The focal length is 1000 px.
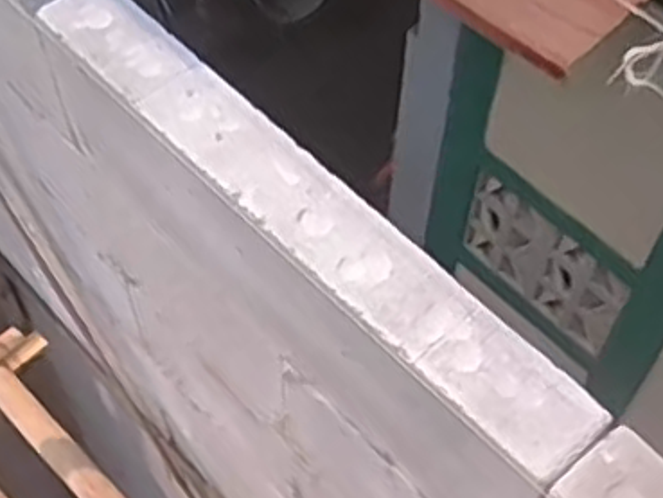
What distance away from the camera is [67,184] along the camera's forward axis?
1175mm

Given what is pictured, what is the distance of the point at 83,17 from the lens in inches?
35.09

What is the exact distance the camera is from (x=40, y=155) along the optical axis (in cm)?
119.1

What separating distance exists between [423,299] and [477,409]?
0.09 m

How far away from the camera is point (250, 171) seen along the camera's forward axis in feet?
2.62

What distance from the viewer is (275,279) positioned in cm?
81.8

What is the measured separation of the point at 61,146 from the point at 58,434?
633 millimetres

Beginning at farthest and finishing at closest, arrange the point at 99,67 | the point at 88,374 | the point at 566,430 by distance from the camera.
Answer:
the point at 88,374 > the point at 99,67 > the point at 566,430

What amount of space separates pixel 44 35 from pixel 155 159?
0.15 metres

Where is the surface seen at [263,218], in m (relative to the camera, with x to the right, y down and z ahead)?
(-0.053, -0.024, 0.782)

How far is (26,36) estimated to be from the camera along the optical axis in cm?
94.2

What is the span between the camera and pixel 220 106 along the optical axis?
2.749 feet

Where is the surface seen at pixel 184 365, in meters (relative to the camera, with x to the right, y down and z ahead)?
(-0.186, 0.147, 1.260)

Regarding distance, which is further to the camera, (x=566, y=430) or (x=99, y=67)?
(x=99, y=67)

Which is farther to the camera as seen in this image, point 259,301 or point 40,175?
point 40,175

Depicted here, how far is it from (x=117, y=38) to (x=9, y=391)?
2.938 feet

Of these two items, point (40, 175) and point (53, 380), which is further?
point (53, 380)

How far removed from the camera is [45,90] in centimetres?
101.1

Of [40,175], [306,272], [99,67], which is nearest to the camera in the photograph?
[306,272]

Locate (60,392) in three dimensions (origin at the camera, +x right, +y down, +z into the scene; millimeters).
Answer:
(-572, 303, 2107)

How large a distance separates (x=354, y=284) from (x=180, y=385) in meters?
0.65

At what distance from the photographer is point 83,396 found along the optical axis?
6.811 ft
